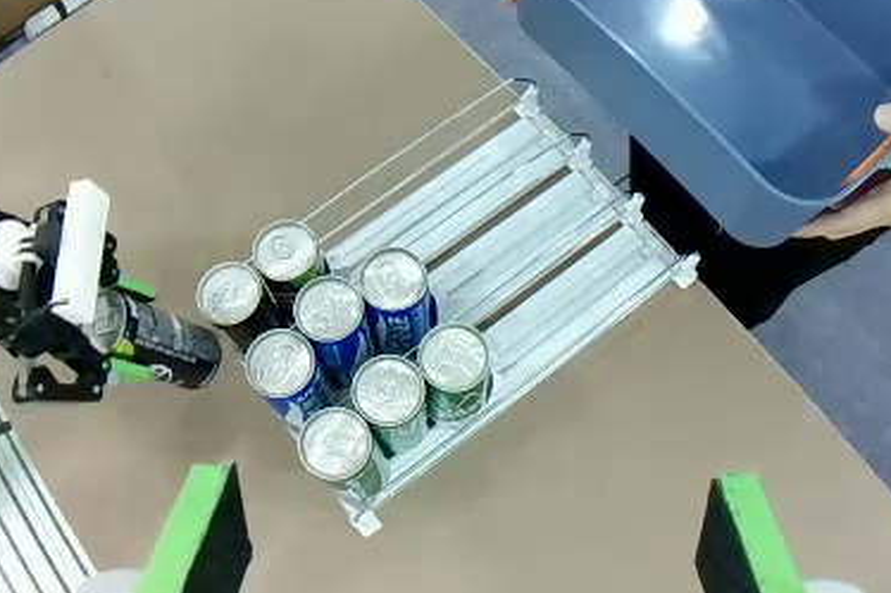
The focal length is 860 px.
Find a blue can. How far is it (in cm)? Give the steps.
Position in the image: (394, 279)
Edges: (370, 307), (430, 294)
Apparent size = √((430 − 370)² + (307 − 294)²) = 61 px
Actual size ≈ 4.5 cm
Depth = focal length × actual size ÷ apparent size = 860 × 4.5 ÷ 61 = 63.4 cm
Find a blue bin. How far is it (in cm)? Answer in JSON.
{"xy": [723, 17], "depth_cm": 62.4}
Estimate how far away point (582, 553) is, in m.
0.682
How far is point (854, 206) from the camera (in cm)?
53.7
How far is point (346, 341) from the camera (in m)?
0.619
